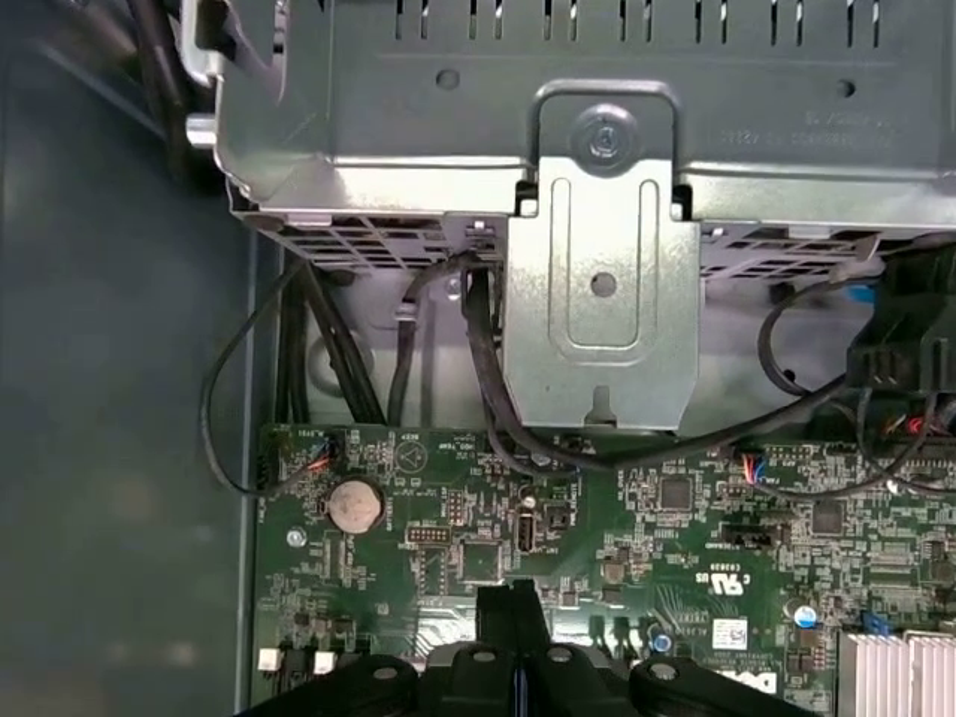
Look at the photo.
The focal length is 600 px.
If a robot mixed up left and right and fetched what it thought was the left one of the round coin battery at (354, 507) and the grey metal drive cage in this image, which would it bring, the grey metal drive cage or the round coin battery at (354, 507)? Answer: the grey metal drive cage
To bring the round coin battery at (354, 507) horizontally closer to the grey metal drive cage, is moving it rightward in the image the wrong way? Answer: no
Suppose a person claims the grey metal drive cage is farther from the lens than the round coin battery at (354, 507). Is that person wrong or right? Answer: wrong
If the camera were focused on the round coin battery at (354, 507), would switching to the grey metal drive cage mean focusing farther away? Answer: no
